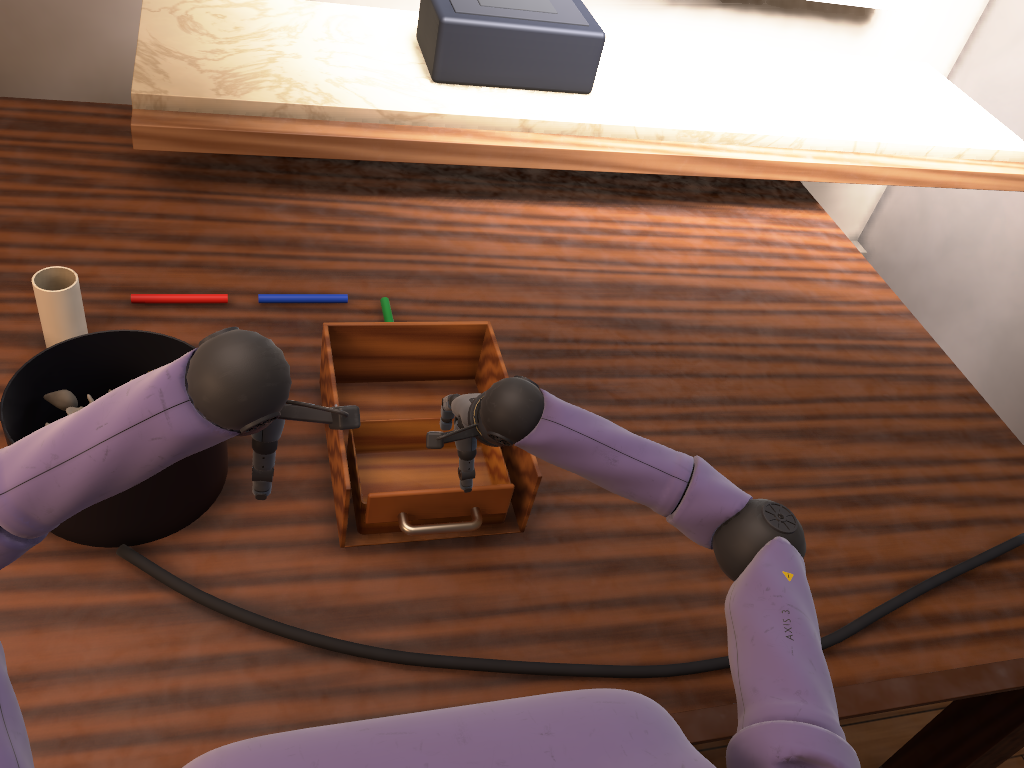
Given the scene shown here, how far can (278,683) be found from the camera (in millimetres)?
1024

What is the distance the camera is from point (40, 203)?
1.580m

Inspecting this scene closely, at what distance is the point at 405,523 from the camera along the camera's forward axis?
1150mm

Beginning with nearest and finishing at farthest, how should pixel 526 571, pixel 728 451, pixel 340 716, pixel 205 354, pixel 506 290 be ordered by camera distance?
pixel 205 354 < pixel 340 716 < pixel 526 571 < pixel 728 451 < pixel 506 290

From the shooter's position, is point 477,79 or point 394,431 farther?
point 477,79

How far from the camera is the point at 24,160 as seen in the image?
166.4cm

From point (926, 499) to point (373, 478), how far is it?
916mm

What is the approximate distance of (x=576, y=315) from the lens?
1645mm

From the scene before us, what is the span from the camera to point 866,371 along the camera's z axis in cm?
169.4

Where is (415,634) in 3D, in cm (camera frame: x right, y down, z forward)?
(-12.1, 31.5, 110.3)

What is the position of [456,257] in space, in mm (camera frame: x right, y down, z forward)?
(-108, -246, 1706)

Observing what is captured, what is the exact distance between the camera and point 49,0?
6.808 feet

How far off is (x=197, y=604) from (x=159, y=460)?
0.529 m

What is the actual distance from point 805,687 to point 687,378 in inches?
34.84

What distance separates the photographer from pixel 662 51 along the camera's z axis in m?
2.204

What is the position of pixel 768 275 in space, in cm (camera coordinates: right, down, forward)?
(54.9, -23.2, 187.7)

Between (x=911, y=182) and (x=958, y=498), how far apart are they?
3.046 ft

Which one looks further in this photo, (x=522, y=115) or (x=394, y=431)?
(x=522, y=115)

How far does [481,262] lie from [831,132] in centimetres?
93.6

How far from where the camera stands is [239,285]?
1.522 m

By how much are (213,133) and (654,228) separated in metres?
0.925

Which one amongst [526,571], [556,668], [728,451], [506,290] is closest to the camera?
[556,668]
